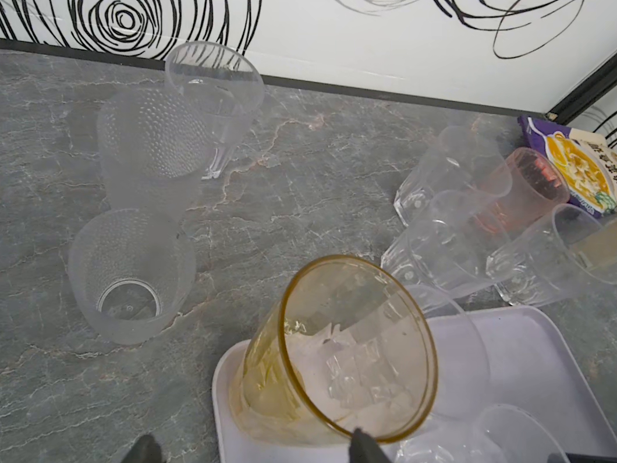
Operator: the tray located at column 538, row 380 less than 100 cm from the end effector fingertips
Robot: Yep.
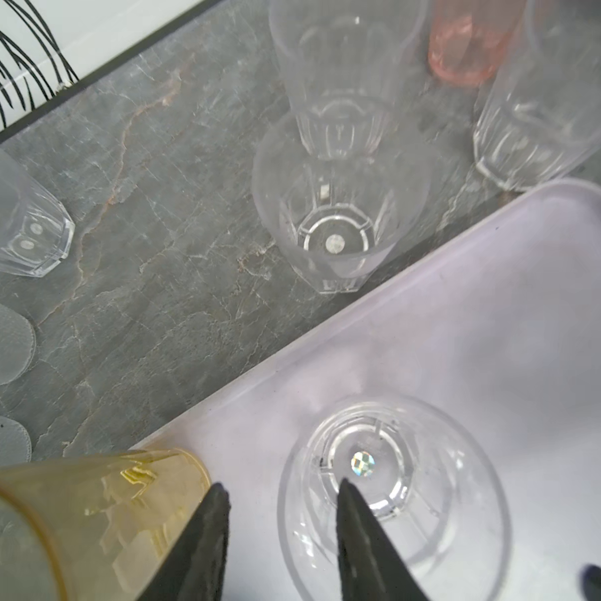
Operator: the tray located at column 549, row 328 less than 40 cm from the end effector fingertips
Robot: Yep.
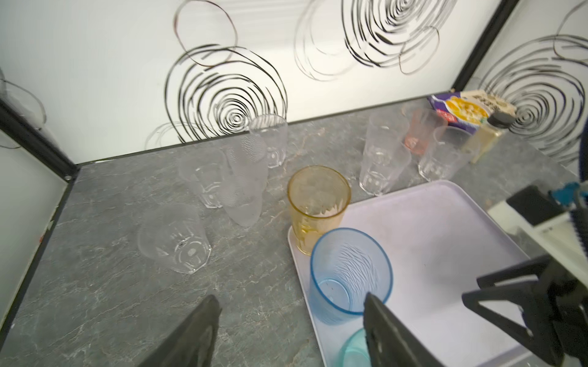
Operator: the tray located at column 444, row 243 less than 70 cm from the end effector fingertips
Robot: Yep.
